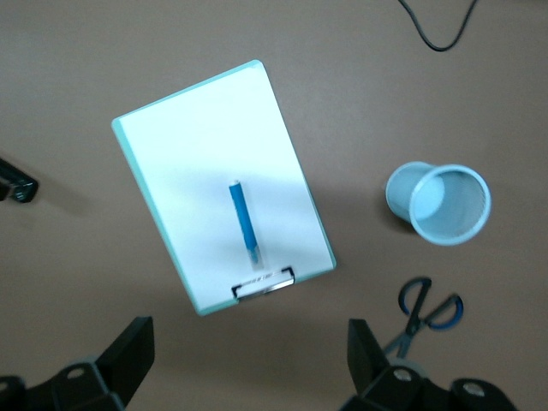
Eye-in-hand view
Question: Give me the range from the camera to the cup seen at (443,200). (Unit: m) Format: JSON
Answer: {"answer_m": 0.443}

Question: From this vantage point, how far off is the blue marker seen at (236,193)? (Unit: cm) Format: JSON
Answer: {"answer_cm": 45.3}

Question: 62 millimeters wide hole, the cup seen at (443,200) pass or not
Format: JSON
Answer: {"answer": false}

